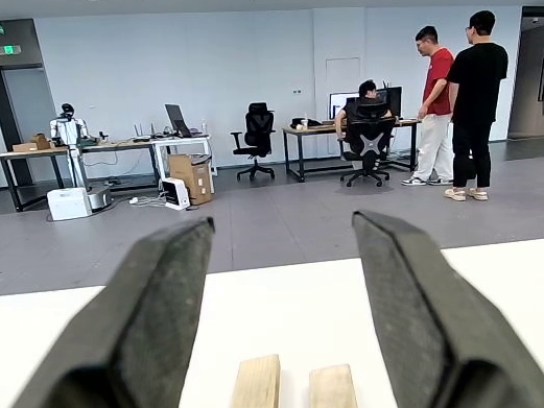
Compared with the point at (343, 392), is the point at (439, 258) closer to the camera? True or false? true
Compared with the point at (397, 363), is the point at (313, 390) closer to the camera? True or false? false
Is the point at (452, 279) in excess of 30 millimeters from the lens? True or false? true
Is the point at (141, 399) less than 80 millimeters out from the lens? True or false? true
